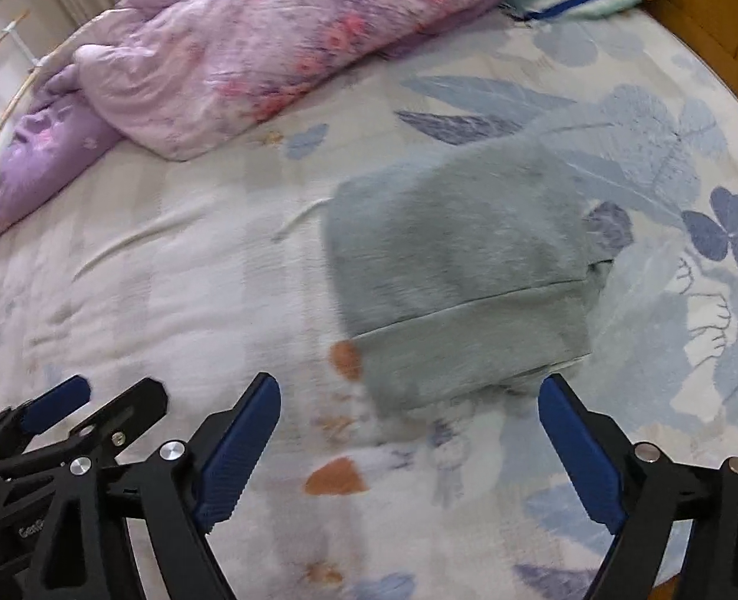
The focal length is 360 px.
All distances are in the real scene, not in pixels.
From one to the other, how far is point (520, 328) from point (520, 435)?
0.367ft

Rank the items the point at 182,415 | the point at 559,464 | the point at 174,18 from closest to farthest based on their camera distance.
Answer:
1. the point at 559,464
2. the point at 182,415
3. the point at 174,18

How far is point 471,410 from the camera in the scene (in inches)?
13.72

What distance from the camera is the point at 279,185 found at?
0.499 m

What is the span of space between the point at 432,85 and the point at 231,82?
0.343 meters

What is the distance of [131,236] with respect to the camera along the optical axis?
0.531m

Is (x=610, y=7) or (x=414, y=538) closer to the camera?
(x=414, y=538)

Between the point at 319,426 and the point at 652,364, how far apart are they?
382 mm

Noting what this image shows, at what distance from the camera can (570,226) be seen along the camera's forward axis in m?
0.342

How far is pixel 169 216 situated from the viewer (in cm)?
52.8

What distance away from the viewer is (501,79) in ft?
1.627

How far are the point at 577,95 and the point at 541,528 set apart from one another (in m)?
0.626

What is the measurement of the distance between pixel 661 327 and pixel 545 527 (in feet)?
0.869

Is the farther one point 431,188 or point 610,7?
point 610,7

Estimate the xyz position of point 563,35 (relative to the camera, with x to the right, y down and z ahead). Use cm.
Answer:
(37.9, -53.5, 50.7)

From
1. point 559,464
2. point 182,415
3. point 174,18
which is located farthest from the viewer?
point 174,18

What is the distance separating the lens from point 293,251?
45.2 cm

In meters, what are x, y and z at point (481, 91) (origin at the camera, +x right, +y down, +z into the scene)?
(0.176, -0.336, 0.494)

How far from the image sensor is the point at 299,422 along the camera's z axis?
378mm

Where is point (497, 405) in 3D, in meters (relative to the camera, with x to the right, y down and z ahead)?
(0.129, 0.110, 0.344)

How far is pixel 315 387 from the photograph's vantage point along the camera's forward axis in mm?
388

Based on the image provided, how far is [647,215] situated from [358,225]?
0.381 metres

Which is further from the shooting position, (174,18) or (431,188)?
(174,18)
